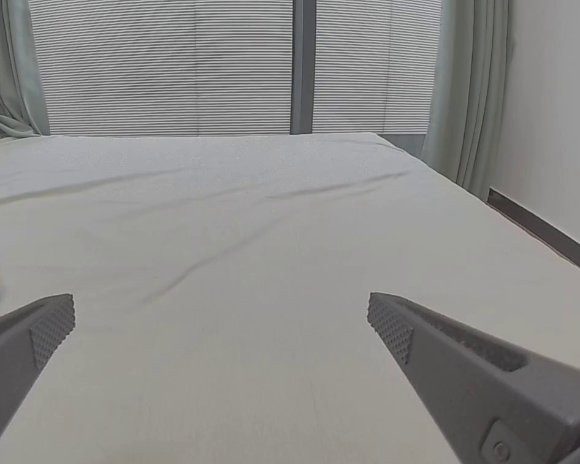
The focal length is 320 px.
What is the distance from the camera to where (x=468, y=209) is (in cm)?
86.5

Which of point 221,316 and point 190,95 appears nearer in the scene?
point 221,316

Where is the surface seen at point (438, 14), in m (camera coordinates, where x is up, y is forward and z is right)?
(1.039, 1.344, 0.829)

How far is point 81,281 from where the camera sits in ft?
1.64

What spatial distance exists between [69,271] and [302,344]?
1.402 ft

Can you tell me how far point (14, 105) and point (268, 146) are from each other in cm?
122.8

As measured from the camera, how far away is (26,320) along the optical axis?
0.223ft

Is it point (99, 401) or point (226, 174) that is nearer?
point (99, 401)

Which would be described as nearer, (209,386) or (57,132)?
(209,386)

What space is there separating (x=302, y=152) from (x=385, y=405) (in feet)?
3.18

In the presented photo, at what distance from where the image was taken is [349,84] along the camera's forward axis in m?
1.44

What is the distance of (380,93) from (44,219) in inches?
59.80

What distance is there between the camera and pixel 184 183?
891 mm

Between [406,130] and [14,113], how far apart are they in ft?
6.55

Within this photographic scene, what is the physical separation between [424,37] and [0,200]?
191.0cm

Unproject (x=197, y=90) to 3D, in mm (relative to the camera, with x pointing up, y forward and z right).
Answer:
(673, 1380, -437)

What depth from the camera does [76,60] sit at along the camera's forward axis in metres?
1.13

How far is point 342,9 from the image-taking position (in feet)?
4.10

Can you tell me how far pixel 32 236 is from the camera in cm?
57.0

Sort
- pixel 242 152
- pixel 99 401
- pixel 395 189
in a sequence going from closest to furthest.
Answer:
1. pixel 99 401
2. pixel 395 189
3. pixel 242 152

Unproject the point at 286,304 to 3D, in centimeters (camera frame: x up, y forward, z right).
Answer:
(-11.8, 53.4, -0.5)

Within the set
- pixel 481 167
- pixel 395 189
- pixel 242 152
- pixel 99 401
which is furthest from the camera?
pixel 481 167

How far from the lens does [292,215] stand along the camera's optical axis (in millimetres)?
788
